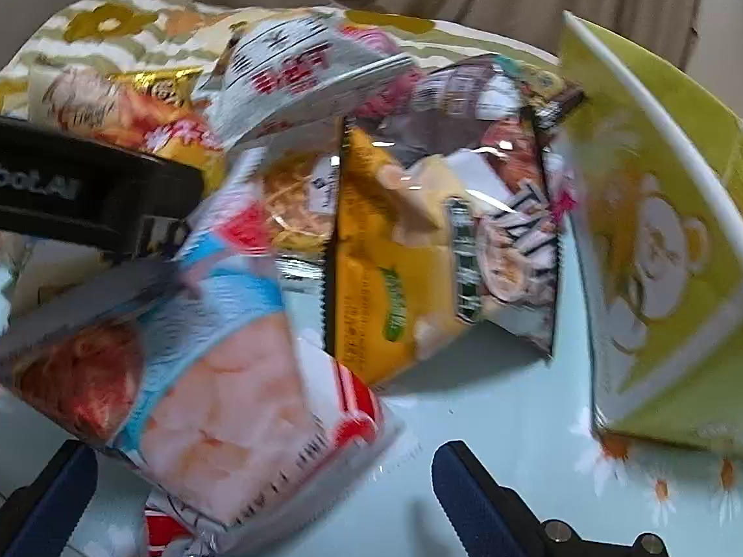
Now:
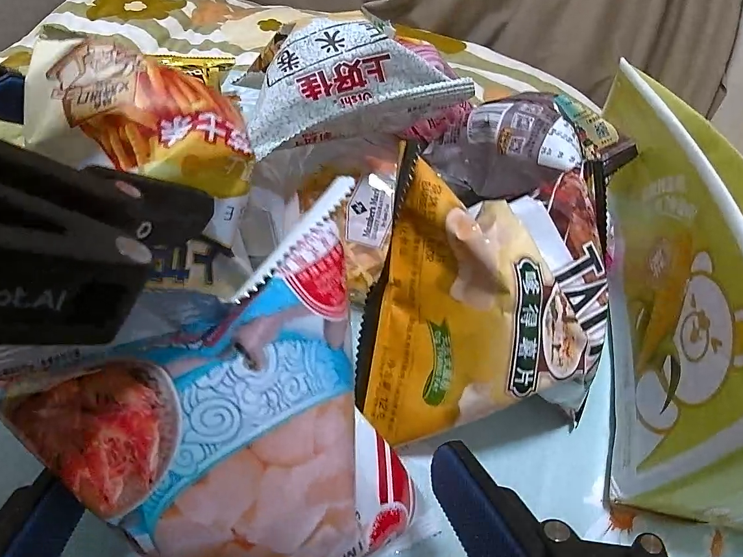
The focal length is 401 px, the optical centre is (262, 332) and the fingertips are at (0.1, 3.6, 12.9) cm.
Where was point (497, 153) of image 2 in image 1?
[442, 116]
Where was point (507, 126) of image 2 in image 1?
[448, 90]
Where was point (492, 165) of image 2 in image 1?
[439, 129]
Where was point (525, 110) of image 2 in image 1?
[464, 73]
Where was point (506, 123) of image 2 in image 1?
[447, 88]
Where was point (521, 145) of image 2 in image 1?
[461, 105]
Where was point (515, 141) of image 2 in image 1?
[456, 102]
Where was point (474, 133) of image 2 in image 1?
[420, 102]
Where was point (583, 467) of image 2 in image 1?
[566, 399]
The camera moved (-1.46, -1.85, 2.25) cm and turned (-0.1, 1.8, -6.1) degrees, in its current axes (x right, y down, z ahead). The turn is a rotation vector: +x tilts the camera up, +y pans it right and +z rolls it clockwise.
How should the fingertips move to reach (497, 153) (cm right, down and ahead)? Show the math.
Same point in image 1: (442, 116)
Lens distortion: too large to triangulate
Depth by eye ≈ 15.6 cm
Right of the camera ≈ 11.4 cm
Down from the camera ≈ -8.7 cm
From the fingertips = (right, down, depth) − fingertips = (11.4, -8.7, 15.6) − (0.1, 3.6, 12.9) = (11.3, -12.3, 2.7) cm
If I closed now, would that point be between the fingertips? no
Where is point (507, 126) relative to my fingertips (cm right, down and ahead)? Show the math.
Same point in image 1: (448, 90)
Lens distortion: too large to triangulate
Depth by eye ≈ 15.2 cm
Right of the camera ≈ 12.2 cm
Down from the camera ≈ -10.3 cm
From the fingertips = (right, down, depth) − fingertips = (12.2, -10.3, 15.2) − (0.1, 3.6, 12.9) = (12.1, -13.9, 2.3) cm
If I closed now, would that point be between the fingertips? no
